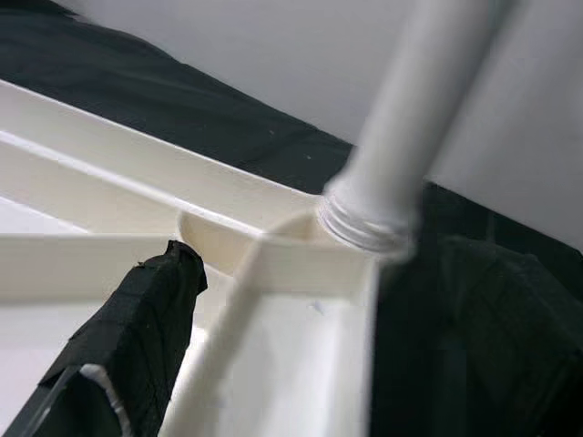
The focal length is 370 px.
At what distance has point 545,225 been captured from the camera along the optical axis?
413 millimetres

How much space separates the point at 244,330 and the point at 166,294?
0.376ft

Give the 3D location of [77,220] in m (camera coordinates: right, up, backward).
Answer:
(-0.137, -0.001, -0.233)

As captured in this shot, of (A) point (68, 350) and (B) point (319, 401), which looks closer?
(A) point (68, 350)

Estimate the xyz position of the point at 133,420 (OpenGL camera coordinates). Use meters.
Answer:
(-0.029, -0.035, -0.065)

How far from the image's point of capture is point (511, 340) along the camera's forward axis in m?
0.072

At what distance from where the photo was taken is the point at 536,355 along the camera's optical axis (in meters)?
0.067

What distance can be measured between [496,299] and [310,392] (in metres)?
0.117

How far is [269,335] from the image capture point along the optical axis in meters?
0.189

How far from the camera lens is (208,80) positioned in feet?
1.681

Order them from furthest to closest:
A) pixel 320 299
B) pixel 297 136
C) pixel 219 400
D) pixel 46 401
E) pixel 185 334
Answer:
pixel 297 136
pixel 320 299
pixel 219 400
pixel 185 334
pixel 46 401

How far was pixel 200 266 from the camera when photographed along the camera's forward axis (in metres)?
0.100

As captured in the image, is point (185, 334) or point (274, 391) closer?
point (185, 334)

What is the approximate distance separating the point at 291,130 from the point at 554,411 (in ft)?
1.359

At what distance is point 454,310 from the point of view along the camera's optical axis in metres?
0.089

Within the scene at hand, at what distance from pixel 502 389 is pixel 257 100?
1.586ft

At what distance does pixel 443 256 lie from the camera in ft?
0.336

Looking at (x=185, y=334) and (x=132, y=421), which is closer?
(x=132, y=421)

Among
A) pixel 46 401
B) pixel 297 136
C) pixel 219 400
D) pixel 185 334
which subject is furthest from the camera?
pixel 297 136

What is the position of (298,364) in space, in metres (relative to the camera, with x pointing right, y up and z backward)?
(0.001, -0.070, -0.181)

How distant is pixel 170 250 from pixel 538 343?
8.0cm

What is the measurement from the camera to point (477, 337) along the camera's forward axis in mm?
80
